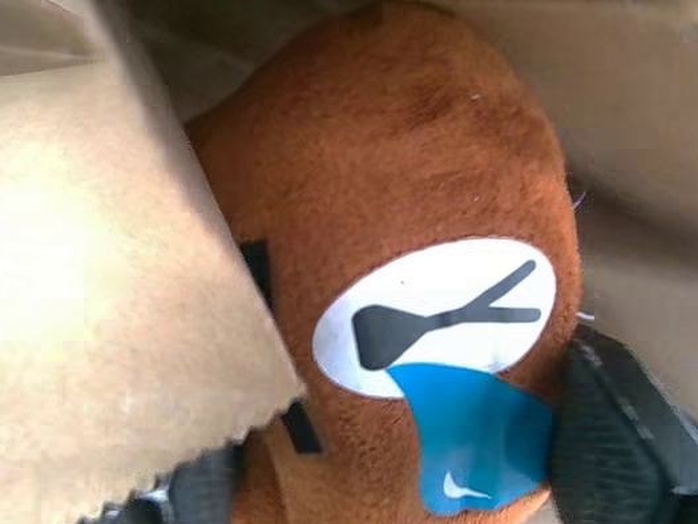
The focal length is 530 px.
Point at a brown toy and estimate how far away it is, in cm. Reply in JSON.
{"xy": [387, 140], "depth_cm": 7.1}
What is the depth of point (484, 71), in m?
0.076
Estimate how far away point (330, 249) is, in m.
0.070
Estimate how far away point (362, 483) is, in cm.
7.5
